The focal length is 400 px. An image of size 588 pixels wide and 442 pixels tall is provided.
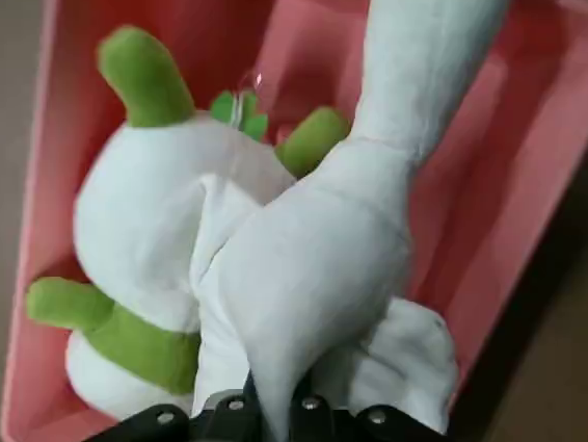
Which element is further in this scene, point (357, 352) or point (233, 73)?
point (233, 73)

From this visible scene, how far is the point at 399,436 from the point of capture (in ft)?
0.305

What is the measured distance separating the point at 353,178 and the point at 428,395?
8.5 cm

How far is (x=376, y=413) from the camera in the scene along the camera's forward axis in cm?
10.3

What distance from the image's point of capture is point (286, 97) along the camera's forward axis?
26.8cm

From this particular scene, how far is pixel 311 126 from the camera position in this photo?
22.2 centimetres

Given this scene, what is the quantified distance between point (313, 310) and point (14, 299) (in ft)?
1.046

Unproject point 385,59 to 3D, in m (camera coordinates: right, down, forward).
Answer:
(0.038, -0.066, 0.165)

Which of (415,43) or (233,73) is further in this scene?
(233,73)

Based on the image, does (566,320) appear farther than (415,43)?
Yes

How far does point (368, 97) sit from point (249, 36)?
0.410 ft

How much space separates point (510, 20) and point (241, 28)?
156 mm

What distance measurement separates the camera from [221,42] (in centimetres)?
25.9

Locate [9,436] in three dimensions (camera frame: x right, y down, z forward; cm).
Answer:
(-17.3, 13.1, 24.7)

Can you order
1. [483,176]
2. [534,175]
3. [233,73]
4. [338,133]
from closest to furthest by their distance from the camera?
[534,175]
[338,133]
[483,176]
[233,73]

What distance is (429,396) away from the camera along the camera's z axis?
5.55 inches

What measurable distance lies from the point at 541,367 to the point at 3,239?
433 millimetres

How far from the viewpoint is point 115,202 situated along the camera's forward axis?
0.638ft

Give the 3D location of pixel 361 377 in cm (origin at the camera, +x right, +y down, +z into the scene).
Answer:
(2.4, 5.6, 14.2)

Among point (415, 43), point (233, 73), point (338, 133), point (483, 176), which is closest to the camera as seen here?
point (415, 43)

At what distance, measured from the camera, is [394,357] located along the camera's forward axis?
0.147 m

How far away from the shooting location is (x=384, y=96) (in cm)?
16.8

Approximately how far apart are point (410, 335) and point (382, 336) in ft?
0.035
